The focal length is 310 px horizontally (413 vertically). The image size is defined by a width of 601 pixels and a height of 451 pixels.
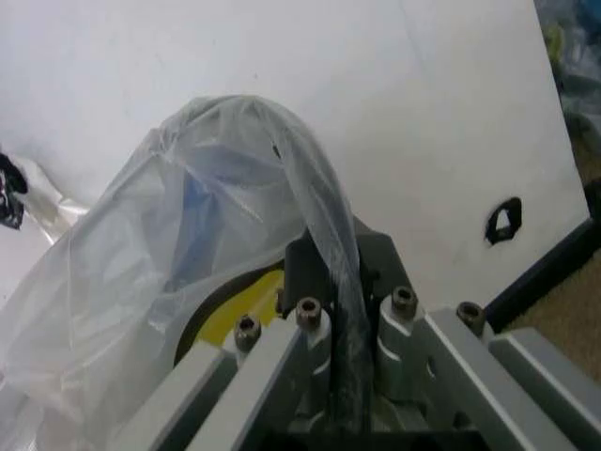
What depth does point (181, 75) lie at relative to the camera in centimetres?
30.8

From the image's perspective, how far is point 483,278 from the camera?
46.2 cm

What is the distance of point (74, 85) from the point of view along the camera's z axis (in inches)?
11.77

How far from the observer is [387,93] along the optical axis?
0.342 meters

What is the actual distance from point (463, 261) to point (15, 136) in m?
0.563

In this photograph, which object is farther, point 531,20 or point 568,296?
point 568,296

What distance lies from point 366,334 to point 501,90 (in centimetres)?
37.0

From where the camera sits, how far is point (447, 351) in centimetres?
7.5

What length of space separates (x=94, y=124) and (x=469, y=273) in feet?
1.675

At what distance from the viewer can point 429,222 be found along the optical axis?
41.1cm

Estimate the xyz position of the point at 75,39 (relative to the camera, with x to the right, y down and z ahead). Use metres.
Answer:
(-0.211, -0.134, 0.285)

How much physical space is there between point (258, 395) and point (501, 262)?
504 mm

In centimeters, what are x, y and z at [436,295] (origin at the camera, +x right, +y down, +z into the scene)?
(21.3, 7.8, 46.2)

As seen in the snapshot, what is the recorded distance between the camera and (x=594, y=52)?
496mm

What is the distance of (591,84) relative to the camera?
0.500m

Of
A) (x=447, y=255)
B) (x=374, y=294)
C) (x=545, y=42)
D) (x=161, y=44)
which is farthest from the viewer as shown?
(x=447, y=255)

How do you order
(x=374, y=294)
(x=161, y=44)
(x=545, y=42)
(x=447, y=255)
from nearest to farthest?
(x=374, y=294) < (x=161, y=44) < (x=545, y=42) < (x=447, y=255)

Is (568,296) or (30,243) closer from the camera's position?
(30,243)

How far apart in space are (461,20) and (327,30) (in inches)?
5.85

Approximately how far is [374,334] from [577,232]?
1.729ft

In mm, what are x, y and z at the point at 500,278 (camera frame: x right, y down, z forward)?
(318, 60, 467)

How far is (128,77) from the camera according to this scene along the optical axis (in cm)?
30.3

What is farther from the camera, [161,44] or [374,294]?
[161,44]
